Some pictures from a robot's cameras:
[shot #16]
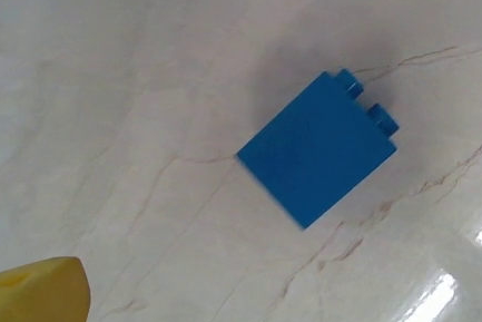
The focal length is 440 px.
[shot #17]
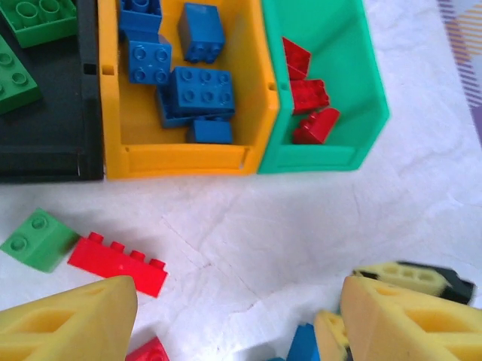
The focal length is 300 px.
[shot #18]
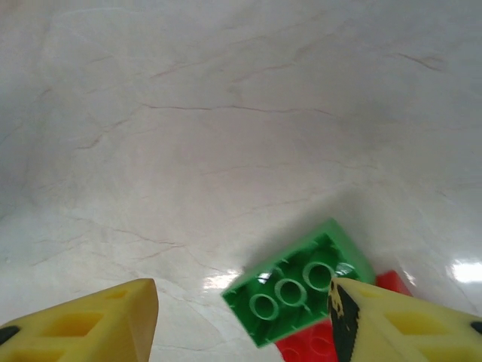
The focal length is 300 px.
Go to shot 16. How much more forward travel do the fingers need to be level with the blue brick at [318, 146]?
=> 46 millimetres
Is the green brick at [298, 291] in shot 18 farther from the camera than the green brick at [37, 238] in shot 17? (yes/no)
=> no
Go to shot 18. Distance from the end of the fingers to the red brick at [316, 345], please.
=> 63 millimetres
